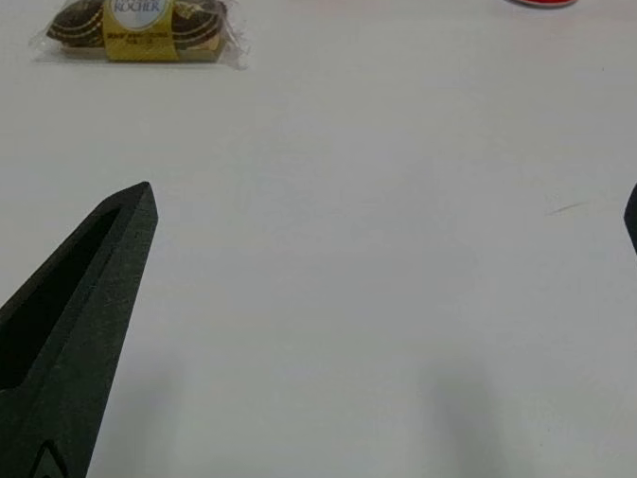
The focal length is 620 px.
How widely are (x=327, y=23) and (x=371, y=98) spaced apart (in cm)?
10.0

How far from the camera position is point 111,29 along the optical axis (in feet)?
1.19

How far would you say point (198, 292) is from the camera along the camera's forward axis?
0.24 metres

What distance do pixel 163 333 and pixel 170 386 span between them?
0.02 metres

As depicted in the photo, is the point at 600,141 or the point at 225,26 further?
the point at 225,26

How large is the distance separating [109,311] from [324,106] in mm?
257

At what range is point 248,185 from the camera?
0.29m

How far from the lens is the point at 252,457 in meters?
0.20

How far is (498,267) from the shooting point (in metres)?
0.25

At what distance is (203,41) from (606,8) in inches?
10.88

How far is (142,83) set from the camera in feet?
1.18

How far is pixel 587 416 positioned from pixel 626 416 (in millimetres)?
13

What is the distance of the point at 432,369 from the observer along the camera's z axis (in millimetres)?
215

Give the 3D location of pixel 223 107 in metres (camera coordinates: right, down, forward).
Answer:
(-0.052, -0.073, 0.339)

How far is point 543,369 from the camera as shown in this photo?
0.700 ft

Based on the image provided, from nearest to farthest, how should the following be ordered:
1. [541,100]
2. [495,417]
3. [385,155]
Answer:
[495,417] → [385,155] → [541,100]

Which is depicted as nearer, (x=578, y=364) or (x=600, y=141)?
(x=578, y=364)

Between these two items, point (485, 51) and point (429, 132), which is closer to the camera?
point (429, 132)

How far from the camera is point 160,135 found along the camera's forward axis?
322 millimetres

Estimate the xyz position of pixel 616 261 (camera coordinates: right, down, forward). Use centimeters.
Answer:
(12.2, 0.9, 24.8)

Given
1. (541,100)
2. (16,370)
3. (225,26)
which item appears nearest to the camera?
(16,370)

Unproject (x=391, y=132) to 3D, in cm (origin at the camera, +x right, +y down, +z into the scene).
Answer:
(3.8, -5.6, 31.8)

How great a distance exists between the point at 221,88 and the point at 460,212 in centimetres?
16.2
